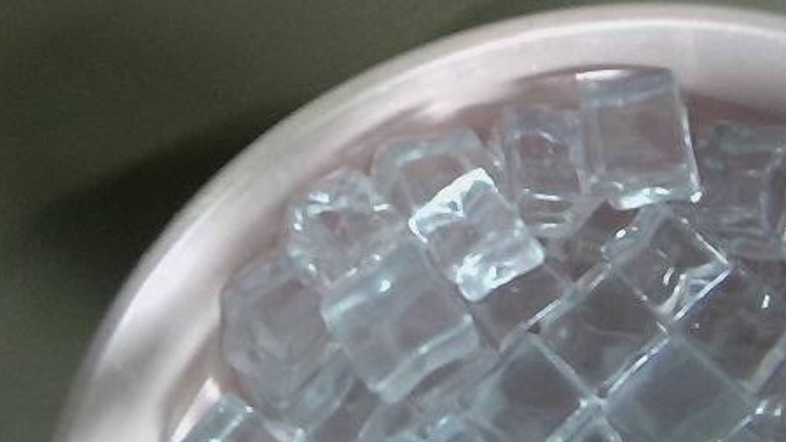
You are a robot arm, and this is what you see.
Test: the ice at pixel <631, 110> width greater than 1.5 inches? Yes or no? No
